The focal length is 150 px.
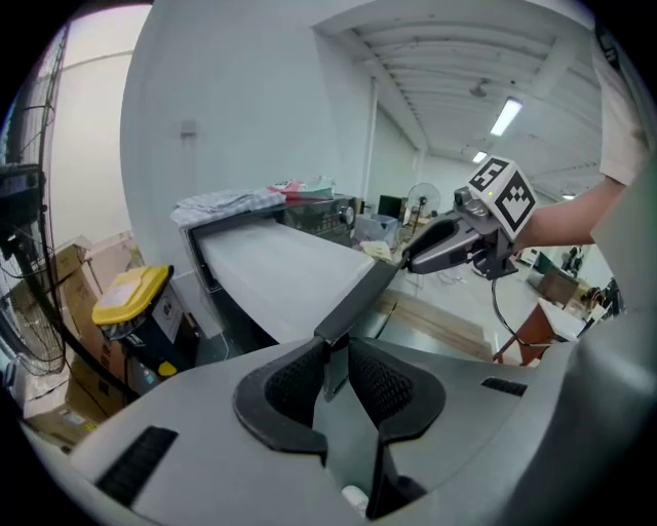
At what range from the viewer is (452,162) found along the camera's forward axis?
11.256 feet

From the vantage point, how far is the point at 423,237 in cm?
23.5

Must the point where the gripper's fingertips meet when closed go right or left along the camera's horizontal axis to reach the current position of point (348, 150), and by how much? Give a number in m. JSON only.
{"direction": "right", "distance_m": 0.173}

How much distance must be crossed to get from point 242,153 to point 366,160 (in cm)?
167.7

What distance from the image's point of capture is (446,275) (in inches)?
93.23

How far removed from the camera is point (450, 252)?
0.567 ft

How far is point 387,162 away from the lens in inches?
101.18

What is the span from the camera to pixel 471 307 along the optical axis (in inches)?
65.27

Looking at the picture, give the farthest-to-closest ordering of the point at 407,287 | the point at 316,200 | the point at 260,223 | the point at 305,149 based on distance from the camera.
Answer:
1. the point at 407,287
2. the point at 305,149
3. the point at 316,200
4. the point at 260,223

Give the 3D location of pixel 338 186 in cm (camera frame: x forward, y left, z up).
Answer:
(164.0, -6.2, 85.8)

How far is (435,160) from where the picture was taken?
3.704 metres

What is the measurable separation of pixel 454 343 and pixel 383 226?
4.708 feet

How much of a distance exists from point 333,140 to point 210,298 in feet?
5.506

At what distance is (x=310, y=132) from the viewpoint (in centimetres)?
108.3

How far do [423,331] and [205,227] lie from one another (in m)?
1.676

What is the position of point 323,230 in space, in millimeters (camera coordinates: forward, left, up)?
(495, 28, 104)

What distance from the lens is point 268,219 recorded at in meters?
0.351

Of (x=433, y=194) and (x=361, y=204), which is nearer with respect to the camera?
(x=361, y=204)

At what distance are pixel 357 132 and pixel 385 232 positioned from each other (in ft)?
4.229

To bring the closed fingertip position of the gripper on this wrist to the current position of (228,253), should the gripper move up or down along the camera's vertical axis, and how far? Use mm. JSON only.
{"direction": "up", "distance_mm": 68}

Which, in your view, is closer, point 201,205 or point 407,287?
point 201,205

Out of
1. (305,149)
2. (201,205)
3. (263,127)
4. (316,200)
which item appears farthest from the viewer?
(305,149)

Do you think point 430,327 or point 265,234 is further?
point 430,327

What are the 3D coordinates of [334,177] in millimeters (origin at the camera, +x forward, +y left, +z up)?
(1535, -15, 914)

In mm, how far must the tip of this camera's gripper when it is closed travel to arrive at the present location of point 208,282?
297

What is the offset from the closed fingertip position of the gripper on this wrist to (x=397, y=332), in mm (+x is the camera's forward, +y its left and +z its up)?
(1164, -578, -576)

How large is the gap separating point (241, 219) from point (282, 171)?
1.002m
